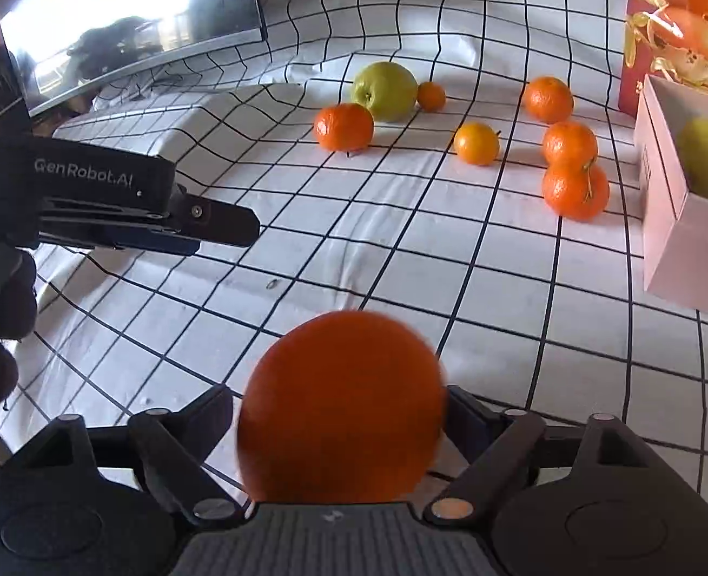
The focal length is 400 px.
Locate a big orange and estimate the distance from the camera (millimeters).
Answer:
[340,406], 85 millimeters

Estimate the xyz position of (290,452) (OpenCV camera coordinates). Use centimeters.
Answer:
(-1.4, 3.6, 8.3)

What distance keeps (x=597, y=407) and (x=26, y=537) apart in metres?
0.194

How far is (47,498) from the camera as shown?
0.147ft

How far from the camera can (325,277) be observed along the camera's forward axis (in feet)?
0.760

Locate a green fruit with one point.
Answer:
(706, 157)

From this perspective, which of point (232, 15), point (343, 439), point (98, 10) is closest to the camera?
point (343, 439)

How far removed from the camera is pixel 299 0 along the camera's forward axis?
1.325 ft

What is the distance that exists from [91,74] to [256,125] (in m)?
0.412

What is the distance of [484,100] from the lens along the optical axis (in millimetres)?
363

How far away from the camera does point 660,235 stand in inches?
6.55

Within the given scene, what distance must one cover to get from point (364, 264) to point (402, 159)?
119 mm

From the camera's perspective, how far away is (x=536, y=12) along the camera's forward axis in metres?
0.334

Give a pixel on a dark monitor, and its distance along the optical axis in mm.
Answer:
(128, 11), 392 mm

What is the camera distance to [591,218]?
0.227 metres

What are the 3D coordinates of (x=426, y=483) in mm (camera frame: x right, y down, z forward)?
(28, 72, 136)

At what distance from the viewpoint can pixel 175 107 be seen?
388mm

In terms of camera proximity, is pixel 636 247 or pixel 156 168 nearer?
pixel 156 168

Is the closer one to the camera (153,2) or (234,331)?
(234,331)

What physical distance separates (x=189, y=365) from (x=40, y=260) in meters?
0.262
